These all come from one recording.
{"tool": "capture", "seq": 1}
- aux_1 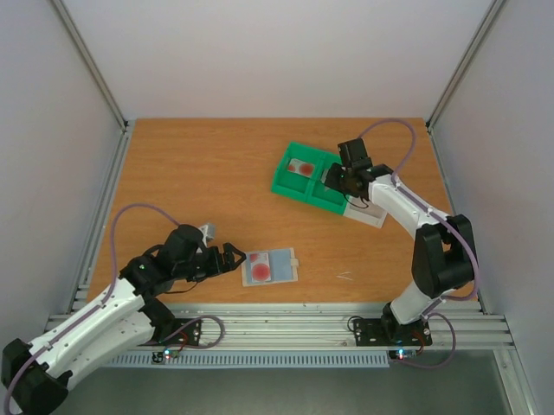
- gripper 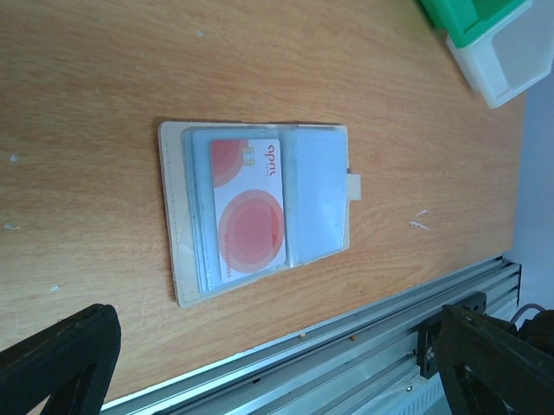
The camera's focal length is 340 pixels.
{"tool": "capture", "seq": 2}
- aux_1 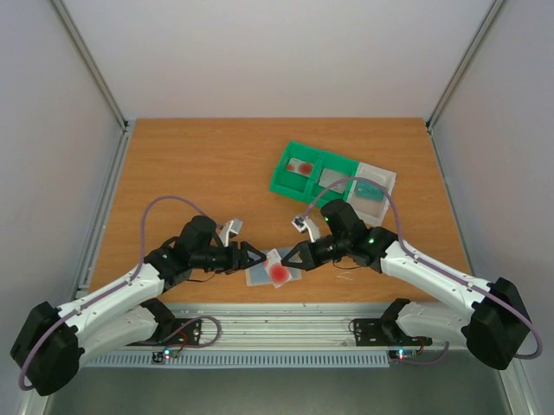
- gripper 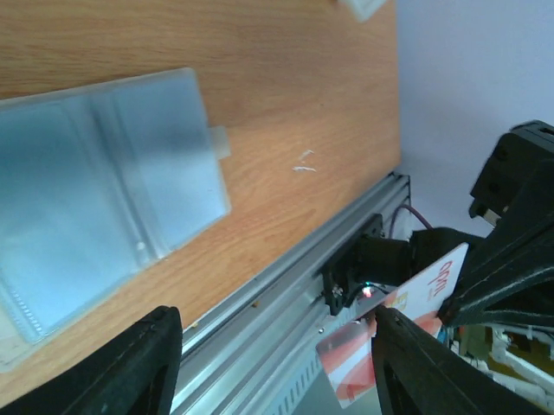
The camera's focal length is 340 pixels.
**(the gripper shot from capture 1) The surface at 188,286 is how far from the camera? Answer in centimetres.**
19.3

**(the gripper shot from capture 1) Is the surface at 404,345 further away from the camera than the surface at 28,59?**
Yes.

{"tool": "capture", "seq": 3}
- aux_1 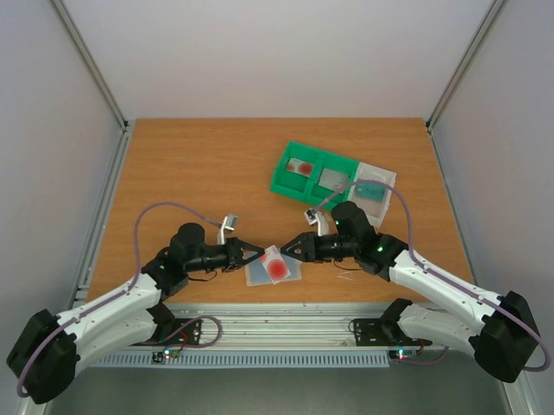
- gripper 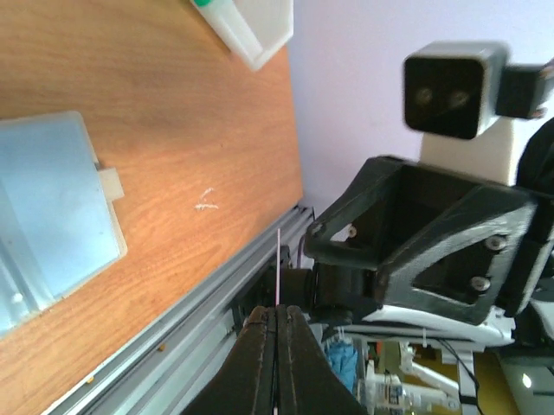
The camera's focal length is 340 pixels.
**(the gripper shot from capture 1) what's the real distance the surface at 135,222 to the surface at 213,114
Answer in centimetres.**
7.8

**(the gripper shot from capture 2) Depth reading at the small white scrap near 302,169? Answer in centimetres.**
34.6

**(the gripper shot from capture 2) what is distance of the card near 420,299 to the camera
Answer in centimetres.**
10.8

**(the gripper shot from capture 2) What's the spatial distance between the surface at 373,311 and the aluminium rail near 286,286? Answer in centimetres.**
24.5

